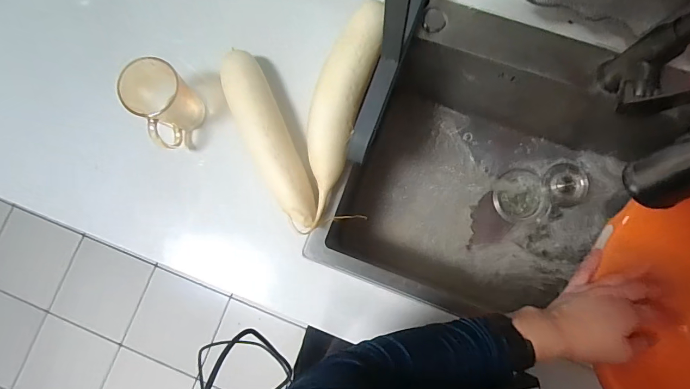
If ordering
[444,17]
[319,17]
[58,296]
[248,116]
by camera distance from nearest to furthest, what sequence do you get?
[248,116], [444,17], [319,17], [58,296]

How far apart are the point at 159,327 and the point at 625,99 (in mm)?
1628

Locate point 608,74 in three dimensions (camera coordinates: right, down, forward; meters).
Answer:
(0.372, -0.170, 0.524)

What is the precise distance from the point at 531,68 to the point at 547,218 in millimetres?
303

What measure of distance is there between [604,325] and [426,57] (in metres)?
0.453

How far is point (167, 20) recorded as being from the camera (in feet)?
2.048

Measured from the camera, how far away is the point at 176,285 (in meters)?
1.475

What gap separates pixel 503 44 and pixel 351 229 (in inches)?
15.68

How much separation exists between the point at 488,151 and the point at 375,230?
0.280 metres

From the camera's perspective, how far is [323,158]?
1.612 ft

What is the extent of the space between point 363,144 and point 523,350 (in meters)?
0.289

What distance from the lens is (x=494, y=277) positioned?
27.77 inches

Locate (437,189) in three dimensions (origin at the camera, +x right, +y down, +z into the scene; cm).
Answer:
(18.3, -0.9, 73.1)

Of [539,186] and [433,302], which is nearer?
[433,302]

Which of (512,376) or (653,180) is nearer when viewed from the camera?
(653,180)

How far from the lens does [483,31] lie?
572mm

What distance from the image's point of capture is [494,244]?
0.725m

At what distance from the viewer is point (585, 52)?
1.823 feet

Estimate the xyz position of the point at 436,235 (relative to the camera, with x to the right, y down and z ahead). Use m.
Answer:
(0.180, 0.079, 0.727)

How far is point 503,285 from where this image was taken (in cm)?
70.4

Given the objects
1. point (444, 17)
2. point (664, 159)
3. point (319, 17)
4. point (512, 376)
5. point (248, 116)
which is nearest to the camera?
point (664, 159)

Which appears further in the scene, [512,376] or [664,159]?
[512,376]

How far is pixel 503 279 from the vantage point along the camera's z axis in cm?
70.3
